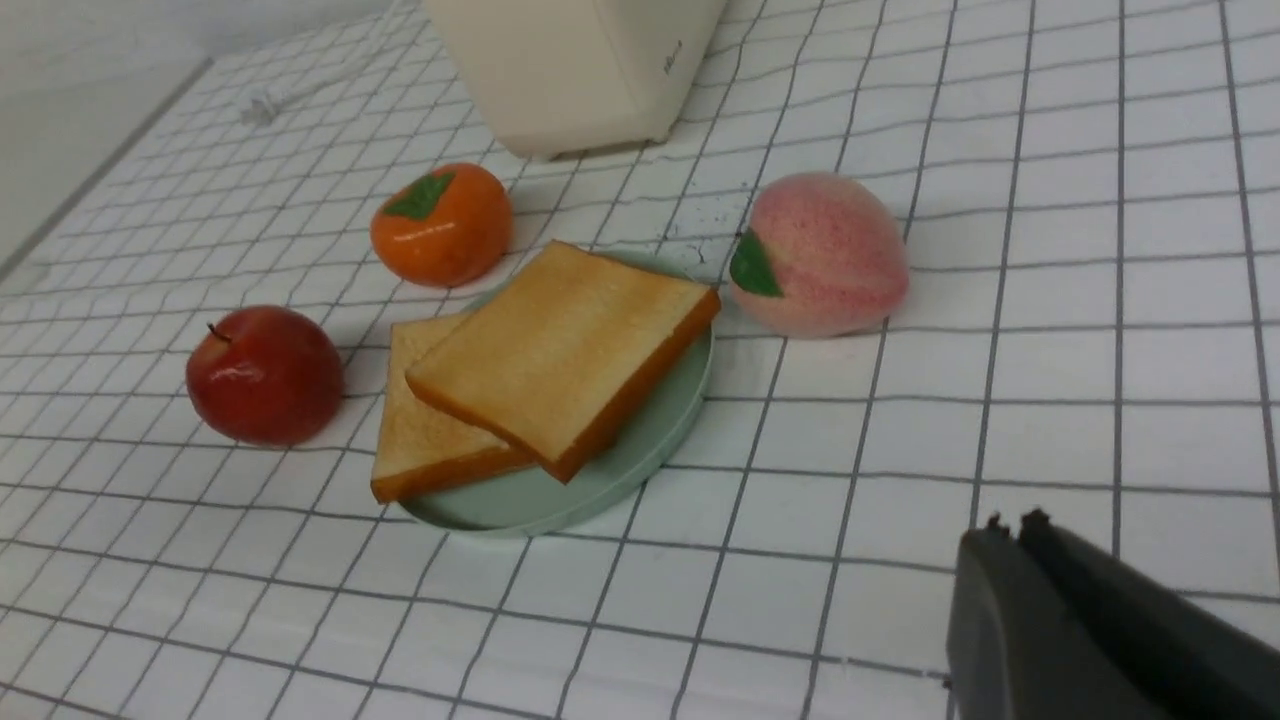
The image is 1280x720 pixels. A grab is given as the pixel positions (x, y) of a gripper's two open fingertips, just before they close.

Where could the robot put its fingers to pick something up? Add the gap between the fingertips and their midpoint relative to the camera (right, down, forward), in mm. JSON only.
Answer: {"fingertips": [[725, 276], [911, 226]], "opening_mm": 84, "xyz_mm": [70, -55, 405]}

